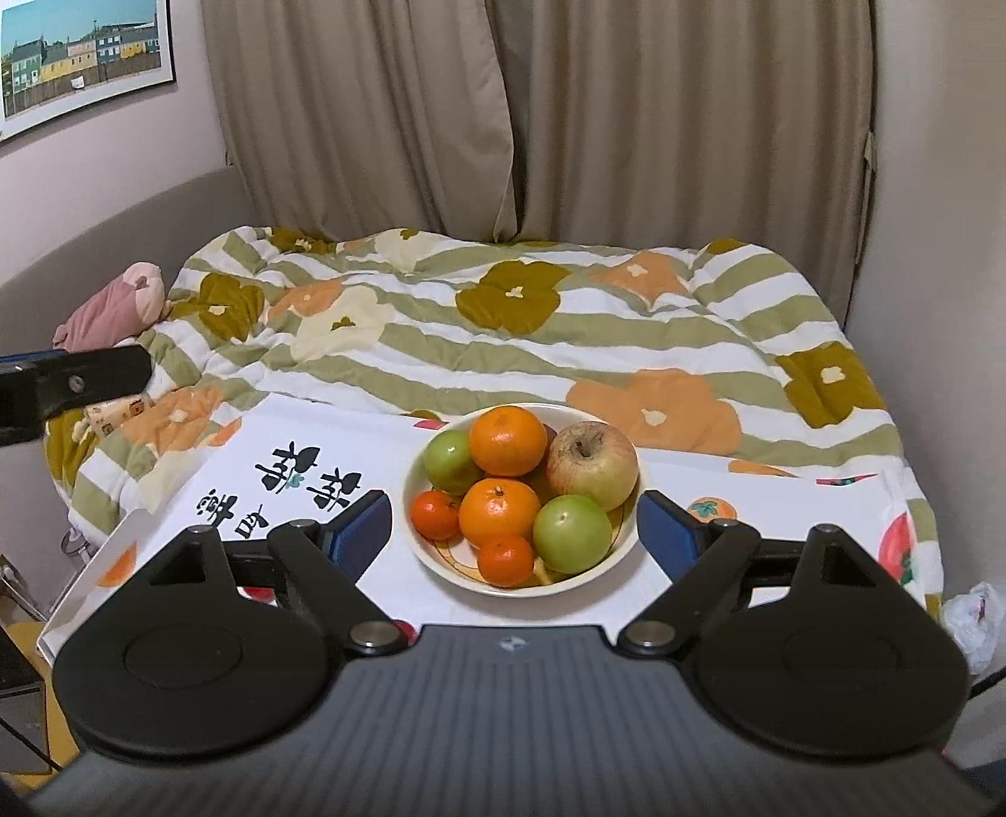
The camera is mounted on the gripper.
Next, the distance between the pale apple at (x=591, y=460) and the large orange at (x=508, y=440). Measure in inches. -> 2.5 inches.
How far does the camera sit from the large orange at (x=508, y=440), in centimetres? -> 33.7 centimetres.
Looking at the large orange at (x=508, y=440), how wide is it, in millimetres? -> 58 millimetres.
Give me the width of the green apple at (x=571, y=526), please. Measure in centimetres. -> 5.2 centimetres.
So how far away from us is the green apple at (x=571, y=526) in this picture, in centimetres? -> 29.2 centimetres.
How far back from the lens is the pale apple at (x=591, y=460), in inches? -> 13.1 inches.
